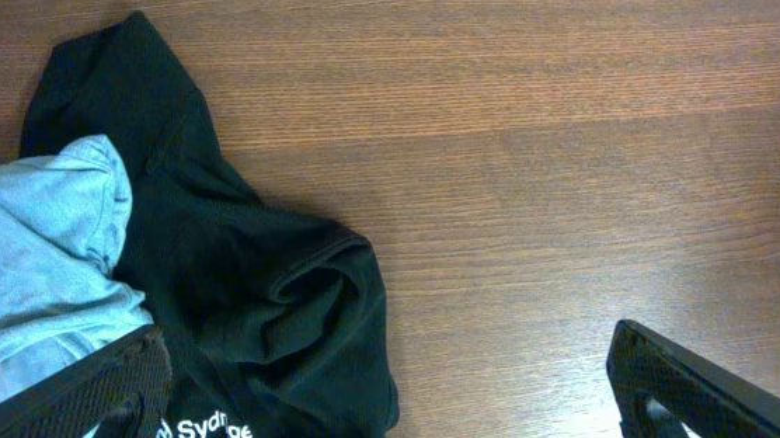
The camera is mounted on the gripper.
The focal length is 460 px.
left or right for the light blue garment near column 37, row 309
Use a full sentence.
To center on the light blue garment near column 37, row 309, the arm must translate left.

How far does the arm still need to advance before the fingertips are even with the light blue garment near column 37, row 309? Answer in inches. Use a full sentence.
Only counting the approach direction, the light blue garment near column 37, row 309 is forward of the fingertip plane by 4.4 inches.

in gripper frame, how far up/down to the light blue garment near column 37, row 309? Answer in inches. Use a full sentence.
The gripper's vertical error to the light blue garment near column 37, row 309, expressed in its own frame, is 3.5 inches down.

